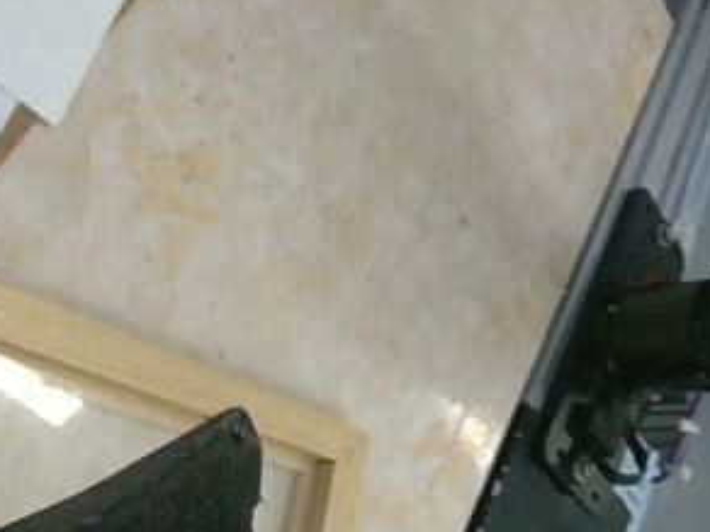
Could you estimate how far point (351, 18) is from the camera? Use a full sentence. From where the picture was taken, point (351, 18) is about 18.2 in away.
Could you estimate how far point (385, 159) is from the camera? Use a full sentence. From where the picture was taken, point (385, 159) is about 18.5 in away.
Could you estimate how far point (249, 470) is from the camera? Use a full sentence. From where the picture was taken, point (249, 470) is about 5.8 in away.
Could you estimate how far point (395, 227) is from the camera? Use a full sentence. From where the picture was taken, point (395, 227) is about 18.5 in away.
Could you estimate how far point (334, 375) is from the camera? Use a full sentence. From where the picture was taken, point (334, 375) is about 17.0 in away.
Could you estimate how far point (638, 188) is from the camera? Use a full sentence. From where the picture was taken, point (638, 188) is about 24.4 in away.
